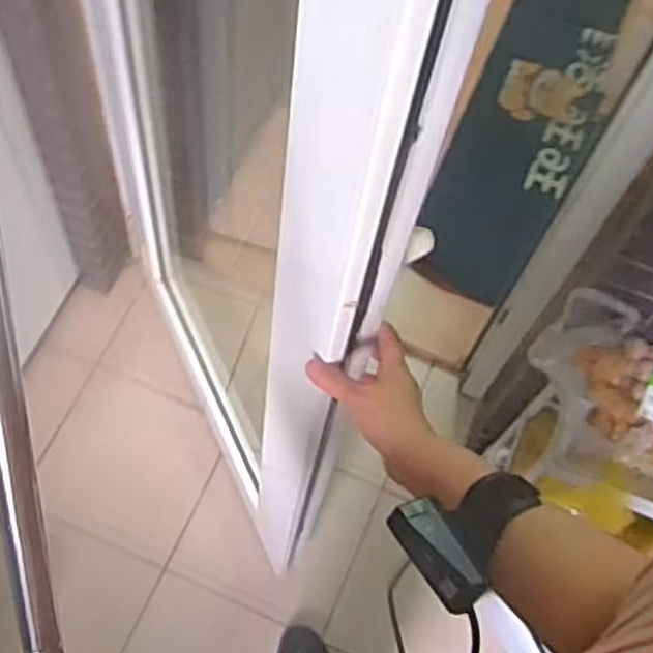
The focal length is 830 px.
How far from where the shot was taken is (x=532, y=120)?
71.92 inches

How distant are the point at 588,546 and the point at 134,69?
840mm

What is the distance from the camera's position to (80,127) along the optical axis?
4.258ft

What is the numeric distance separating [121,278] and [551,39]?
115.1 cm

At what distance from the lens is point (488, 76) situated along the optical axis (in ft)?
6.28

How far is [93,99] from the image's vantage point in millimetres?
1251

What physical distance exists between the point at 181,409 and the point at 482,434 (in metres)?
0.54

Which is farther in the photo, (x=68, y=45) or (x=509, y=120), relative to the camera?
(x=509, y=120)

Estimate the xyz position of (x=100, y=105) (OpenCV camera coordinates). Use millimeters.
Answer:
(-341, -333, 1249)

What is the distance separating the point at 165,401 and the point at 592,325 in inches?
30.98

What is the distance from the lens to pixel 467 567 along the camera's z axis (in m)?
0.49

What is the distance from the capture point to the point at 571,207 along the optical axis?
1117 millimetres

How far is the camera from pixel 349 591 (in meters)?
1.34

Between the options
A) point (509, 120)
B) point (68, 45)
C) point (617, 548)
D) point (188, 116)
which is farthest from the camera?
point (509, 120)

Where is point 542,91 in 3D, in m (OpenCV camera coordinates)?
(0.464, -0.506, 1.876)

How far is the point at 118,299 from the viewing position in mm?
1574

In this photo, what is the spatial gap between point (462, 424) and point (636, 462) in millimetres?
563

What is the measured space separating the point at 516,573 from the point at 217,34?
102.1 cm

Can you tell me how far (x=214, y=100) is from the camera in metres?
1.38

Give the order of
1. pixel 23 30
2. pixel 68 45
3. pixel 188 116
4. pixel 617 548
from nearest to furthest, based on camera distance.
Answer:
pixel 617 548
pixel 23 30
pixel 68 45
pixel 188 116

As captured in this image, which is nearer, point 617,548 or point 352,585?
point 617,548

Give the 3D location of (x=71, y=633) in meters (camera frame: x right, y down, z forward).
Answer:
(-0.405, 0.489, 1.264)

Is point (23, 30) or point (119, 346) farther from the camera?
point (119, 346)
